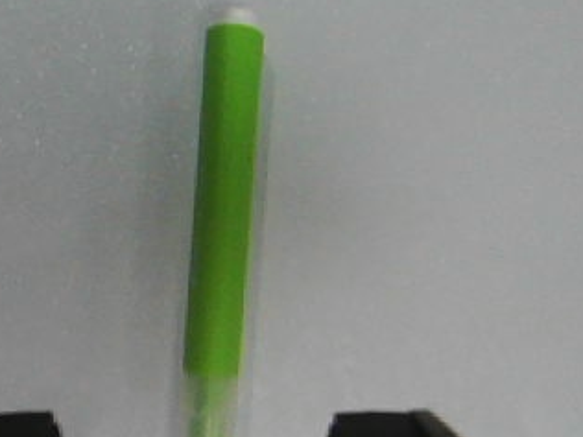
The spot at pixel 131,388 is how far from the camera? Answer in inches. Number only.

10

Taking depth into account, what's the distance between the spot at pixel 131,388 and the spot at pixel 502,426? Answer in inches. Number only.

4

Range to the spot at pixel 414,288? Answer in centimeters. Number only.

26

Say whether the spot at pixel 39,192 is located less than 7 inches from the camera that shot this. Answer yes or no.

no

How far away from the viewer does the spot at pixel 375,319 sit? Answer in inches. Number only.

10

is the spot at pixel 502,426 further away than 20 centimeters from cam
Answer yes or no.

yes

